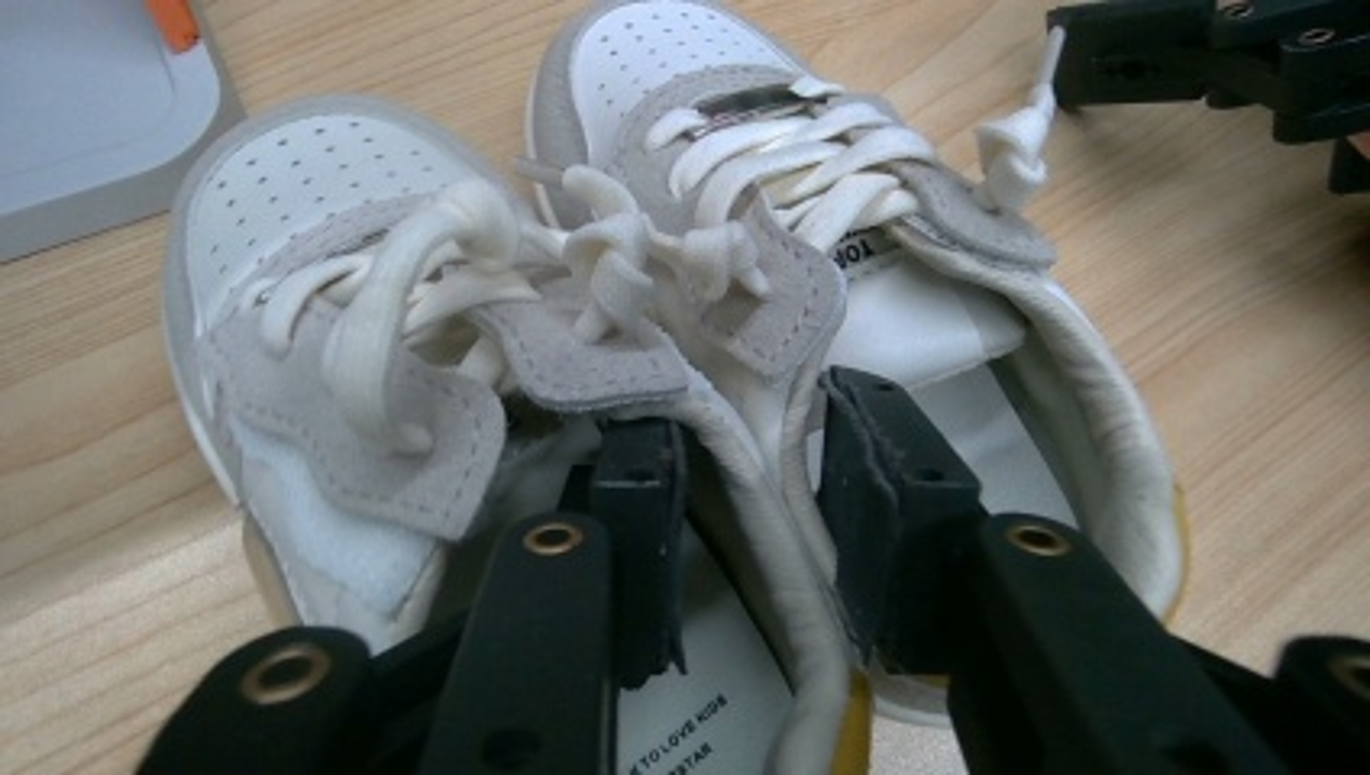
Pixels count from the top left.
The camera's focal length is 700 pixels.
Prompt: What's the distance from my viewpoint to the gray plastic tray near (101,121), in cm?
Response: 15.3 cm

